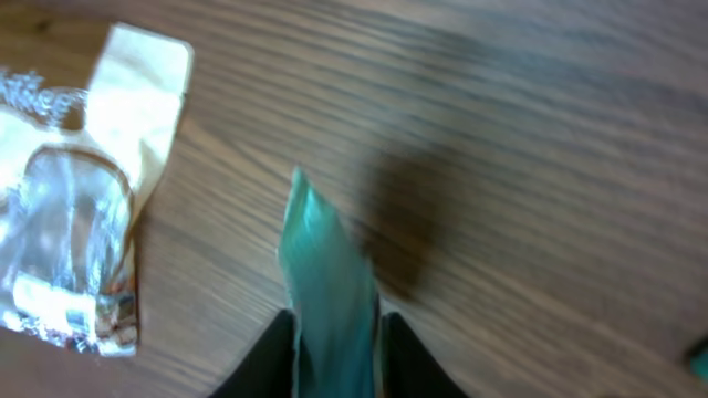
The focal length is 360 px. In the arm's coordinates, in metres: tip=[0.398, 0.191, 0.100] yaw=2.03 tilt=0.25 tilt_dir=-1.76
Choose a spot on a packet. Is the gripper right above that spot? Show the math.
Packet: pixel (94, 73)
Where the gripper would land: (350, 329)
Gap right in the image: about -0.159 m
Gap up in the image: about 0.070 m
Image right, in the arm's axes = (cos(yaw), sin(yaw)) = (cos(2.03), sin(2.03)) = (-0.443, 0.896)
Image up, in the arm's axes = (-sin(yaw), cos(yaw)) = (-0.896, -0.443)
Move = gap right * image right + gap up * image up = -0.159 * (-0.443, 0.896) + 0.070 * (-0.896, -0.443) = (0.008, -0.173) m
New position = tip + move = (0.398, 0.191) + (0.008, -0.173) = (0.406, 0.018) m
Distance to move = sqrt(0.008^2 + (-0.173)^2) = 0.173 m
Lined up (within 0.02 m)? 0.173 >= 0.02, so no
